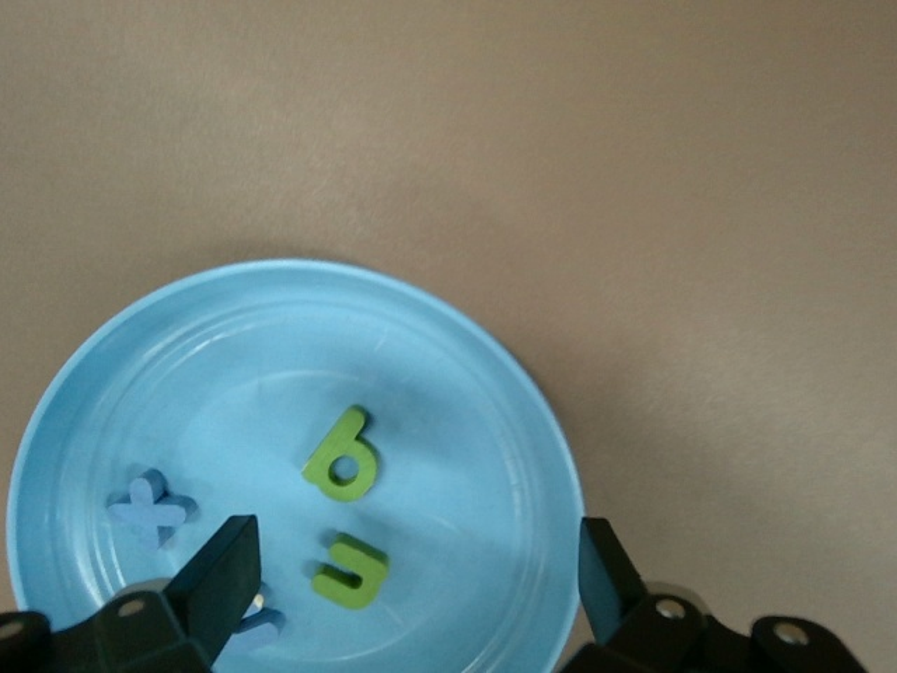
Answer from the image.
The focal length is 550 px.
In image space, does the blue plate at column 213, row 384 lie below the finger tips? no
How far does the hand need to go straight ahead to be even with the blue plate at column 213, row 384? ~4.1 centimeters
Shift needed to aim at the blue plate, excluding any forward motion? left by 7.9 centimeters, then up by 4.3 centimeters
